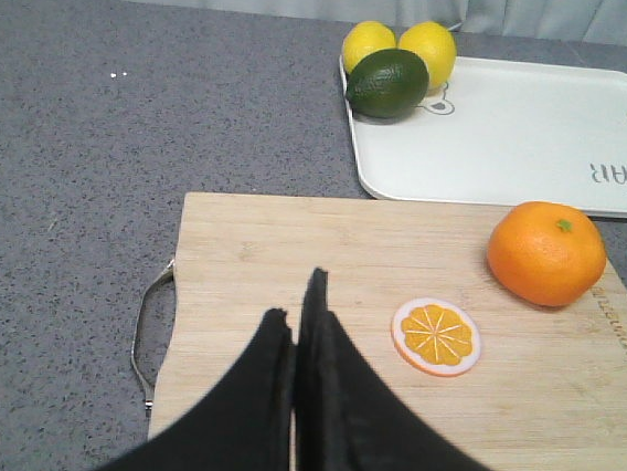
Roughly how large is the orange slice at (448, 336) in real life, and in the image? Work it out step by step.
Physical span ~ 5.8 cm
Endpoints: (393, 336), (479, 336)
Span in pixels = 479 - 393 = 86 px
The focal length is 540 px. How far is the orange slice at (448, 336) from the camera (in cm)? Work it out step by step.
Distance from the camera = focal length * physical span / span in pixels = 540 * 5.8 / 86 = 36.4 cm
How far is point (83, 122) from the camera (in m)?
0.492
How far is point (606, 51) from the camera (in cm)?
74.5
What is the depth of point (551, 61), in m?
0.702
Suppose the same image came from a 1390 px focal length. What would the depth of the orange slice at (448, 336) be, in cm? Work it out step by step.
Distance from the camera = focal length * physical span / span in pixels = 1390 * 5.8 / 86 = 93.7 cm
